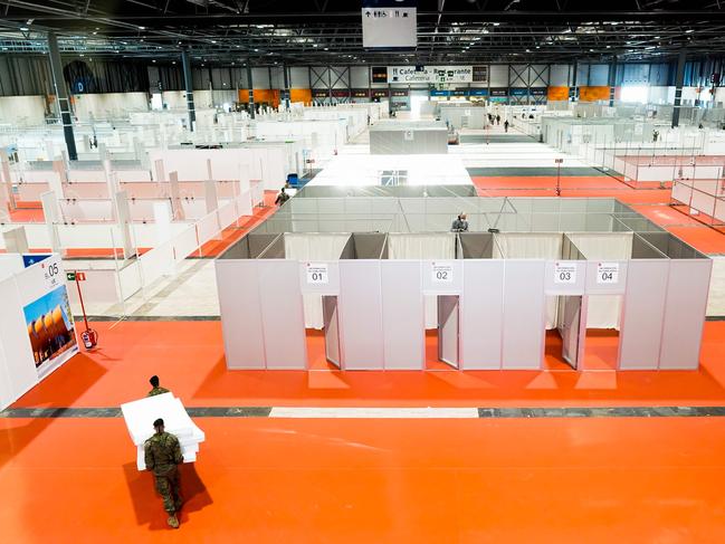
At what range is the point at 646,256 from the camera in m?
11.5

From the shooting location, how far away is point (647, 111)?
165ft

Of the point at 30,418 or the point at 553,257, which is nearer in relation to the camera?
the point at 30,418

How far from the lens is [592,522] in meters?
6.73

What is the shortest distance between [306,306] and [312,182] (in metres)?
8.72

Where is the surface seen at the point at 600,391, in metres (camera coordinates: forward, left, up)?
(9.58, -4.01, -2.01)

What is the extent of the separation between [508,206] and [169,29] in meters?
20.8

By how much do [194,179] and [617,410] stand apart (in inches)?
889

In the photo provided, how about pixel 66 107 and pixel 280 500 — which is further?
pixel 66 107

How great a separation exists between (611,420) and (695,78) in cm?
7597

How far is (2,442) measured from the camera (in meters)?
8.65

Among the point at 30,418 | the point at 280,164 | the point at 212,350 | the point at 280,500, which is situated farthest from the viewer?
the point at 280,164

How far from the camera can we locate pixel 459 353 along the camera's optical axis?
10.3 meters

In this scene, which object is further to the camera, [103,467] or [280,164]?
[280,164]

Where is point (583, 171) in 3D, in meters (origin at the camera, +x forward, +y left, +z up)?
(33.20, -12.90, 5.87)

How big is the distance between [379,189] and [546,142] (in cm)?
3264

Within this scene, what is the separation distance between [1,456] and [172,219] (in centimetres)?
1331

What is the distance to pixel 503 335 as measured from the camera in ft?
33.4

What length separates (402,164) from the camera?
22986mm

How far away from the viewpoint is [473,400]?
9.41 metres

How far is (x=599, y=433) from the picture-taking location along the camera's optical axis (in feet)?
27.5

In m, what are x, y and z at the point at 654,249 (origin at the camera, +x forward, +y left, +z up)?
(10.65, -5.46, 0.42)

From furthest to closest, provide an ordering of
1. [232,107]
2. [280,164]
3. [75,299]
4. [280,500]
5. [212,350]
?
[232,107] → [280,164] → [75,299] → [212,350] → [280,500]
